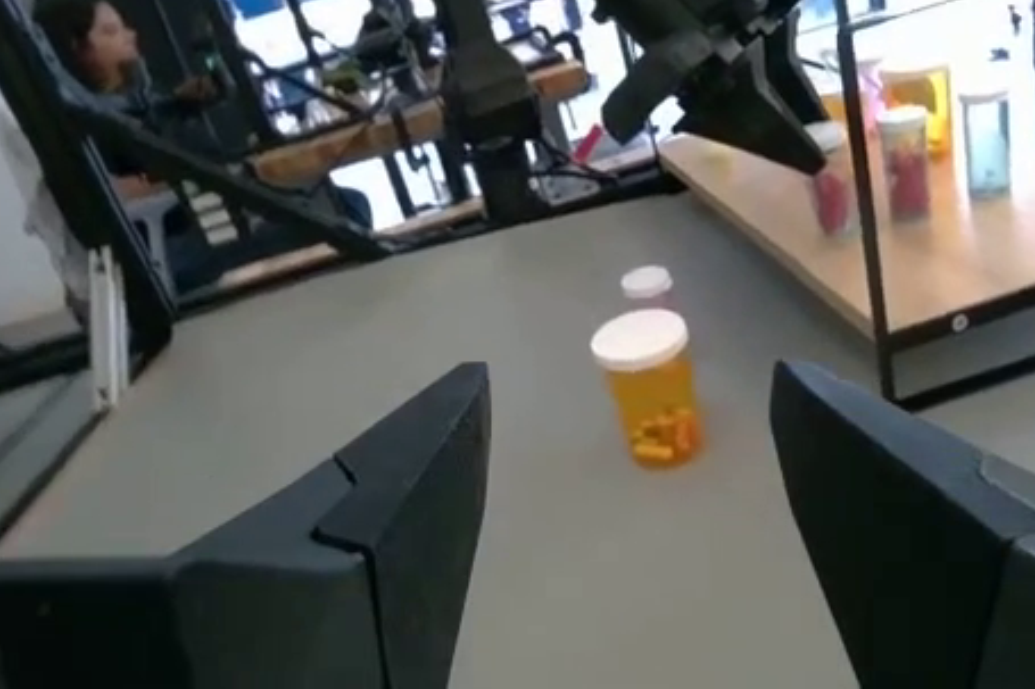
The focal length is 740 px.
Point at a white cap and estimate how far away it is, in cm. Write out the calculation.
Pixel: (640, 337)
Edges: (592, 352), (685, 329)
Span in pixels = √((685 − 592)² + (352 − 329)²) = 96 px
Real span ≈ 4.4 cm
Distance = focal length × real span / span in pixels = 740 × 4.4 / 96 = 33.9 cm
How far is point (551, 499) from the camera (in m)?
0.35
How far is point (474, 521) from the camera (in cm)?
9.0
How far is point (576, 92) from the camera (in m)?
1.74
